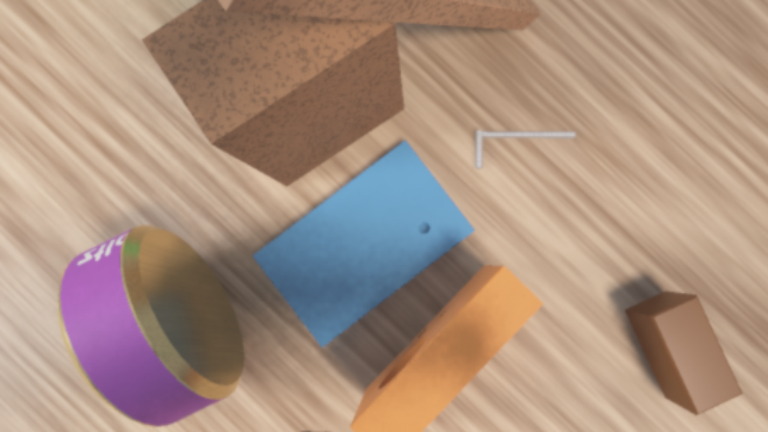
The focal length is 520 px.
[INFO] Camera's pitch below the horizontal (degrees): 84
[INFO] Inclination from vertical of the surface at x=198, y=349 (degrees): 0
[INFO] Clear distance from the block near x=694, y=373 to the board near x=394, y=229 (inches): 3.6
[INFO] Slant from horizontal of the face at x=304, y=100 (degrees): 90
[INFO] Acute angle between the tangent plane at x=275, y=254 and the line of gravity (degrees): 90
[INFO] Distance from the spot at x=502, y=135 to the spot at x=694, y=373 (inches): 5.9
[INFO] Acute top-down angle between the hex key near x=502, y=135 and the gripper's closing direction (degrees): 1
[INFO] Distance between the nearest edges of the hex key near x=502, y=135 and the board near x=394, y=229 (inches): 0.8
